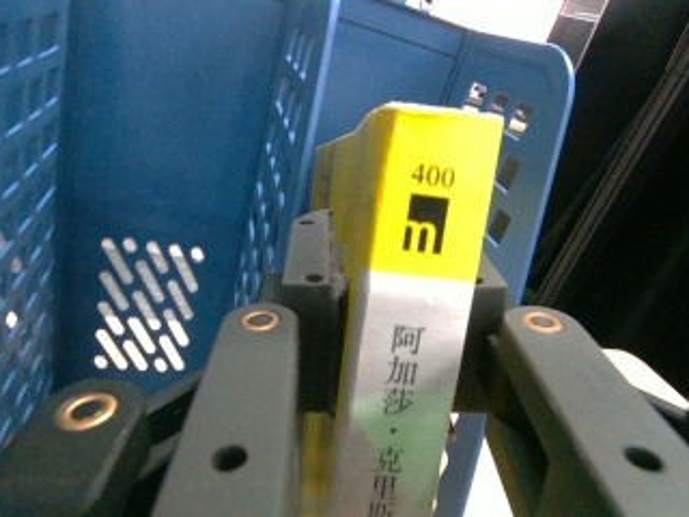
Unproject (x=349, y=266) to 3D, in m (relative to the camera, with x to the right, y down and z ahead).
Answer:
(0.001, 0.001, 0.085)

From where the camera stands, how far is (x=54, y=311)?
0.222 m

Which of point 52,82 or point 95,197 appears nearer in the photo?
point 52,82

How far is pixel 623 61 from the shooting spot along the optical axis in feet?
4.260

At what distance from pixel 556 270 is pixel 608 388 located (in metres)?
1.616

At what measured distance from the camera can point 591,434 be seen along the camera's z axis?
5.5 centimetres

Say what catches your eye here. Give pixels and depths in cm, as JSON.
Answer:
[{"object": "book", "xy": [416, 324], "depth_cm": 7.5}, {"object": "blue file rack", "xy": [158, 162], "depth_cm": 21.2}]

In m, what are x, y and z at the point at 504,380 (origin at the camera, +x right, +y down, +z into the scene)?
(0.026, 0.020, 0.076)

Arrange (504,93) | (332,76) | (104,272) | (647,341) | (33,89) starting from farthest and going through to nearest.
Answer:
(647,341) > (104,272) > (332,76) > (504,93) > (33,89)

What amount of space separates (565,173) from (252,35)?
1550mm

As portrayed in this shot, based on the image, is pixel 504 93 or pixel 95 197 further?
pixel 95 197

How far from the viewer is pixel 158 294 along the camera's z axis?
24.6cm

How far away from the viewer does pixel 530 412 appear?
6.5 centimetres

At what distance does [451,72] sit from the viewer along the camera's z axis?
0.219 m

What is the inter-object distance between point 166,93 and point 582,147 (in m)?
1.531

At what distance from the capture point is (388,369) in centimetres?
7.6

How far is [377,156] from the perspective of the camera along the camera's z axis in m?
0.074

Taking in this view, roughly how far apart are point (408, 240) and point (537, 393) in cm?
2.9
